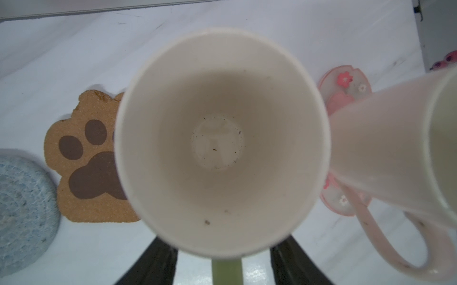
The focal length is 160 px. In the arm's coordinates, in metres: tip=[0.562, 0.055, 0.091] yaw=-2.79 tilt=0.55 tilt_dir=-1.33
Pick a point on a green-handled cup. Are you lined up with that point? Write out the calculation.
Green-handled cup: pixel (222, 138)
Where the gripper would land: (216, 192)
Error right in the image: about 0.007 m
Error up in the image: about 0.053 m
Image right, in the arm's axes = (cos(yaw), sin(yaw)) = (cos(-2.79), sin(-2.79)) = (-0.939, -0.344)
Image up, in the arm's axes = (-sin(yaw), cos(yaw)) = (0.344, -0.939)
Move = error right * image right + error up * image up = 0.007 * (-0.939, -0.344) + 0.053 * (0.344, -0.939) = (0.012, -0.052) m
New position = tip + move = (0.562, 0.055) + (0.012, -0.052) = (0.574, 0.003) m
Distance to move = sqrt(0.012^2 + (-0.052)^2) = 0.053 m
Lined up (within 0.02 m)? 0.053 >= 0.02, so no
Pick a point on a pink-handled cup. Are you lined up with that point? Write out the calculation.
Pink-handled cup: pixel (385, 138)
Where the gripper would land: (216, 192)
Error right in the image: about 0.089 m
Error up in the image: about 0.047 m
Image right, in the arm's axes = (cos(yaw), sin(yaw)) = (cos(-2.79), sin(-2.79)) = (-0.939, -0.344)
Image up, in the arm's axes = (-sin(yaw), cos(yaw)) = (0.344, -0.939)
Move = error right * image right + error up * image up = 0.089 * (-0.939, -0.344) + 0.047 * (0.344, -0.939) = (-0.067, -0.075) m
New position = tip + move = (0.562, 0.055) + (-0.067, -0.075) = (0.495, -0.020) m
Distance to move = sqrt((-0.067)^2 + (-0.075)^2) = 0.101 m
Lined up (within 0.02 m)? 0.101 >= 0.02, so no
